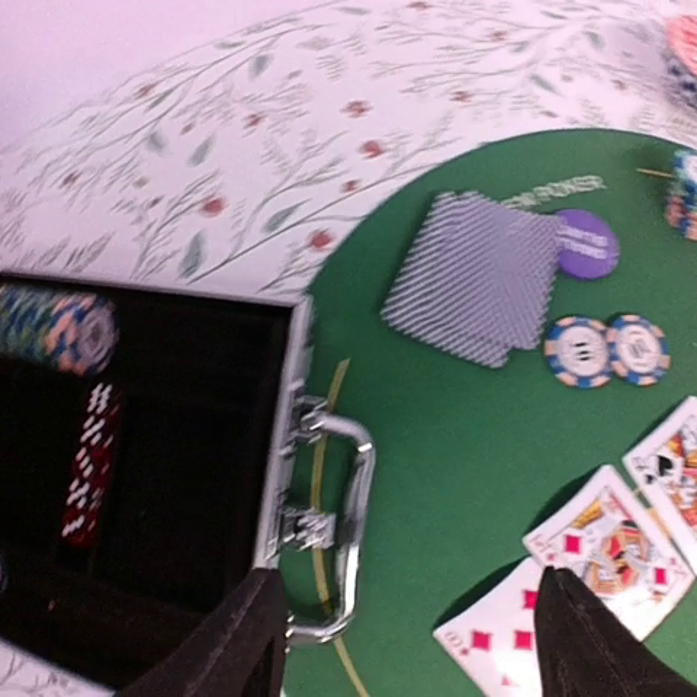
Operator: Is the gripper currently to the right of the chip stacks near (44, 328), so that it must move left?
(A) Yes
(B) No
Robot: A
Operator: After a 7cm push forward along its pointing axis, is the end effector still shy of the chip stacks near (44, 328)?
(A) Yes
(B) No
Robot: A
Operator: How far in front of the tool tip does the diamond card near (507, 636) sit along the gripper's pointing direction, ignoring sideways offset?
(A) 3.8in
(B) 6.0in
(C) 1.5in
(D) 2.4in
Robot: D
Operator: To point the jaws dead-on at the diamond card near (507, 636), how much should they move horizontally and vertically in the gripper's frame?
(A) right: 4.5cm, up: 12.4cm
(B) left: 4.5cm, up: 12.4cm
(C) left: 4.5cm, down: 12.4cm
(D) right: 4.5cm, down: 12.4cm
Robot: D
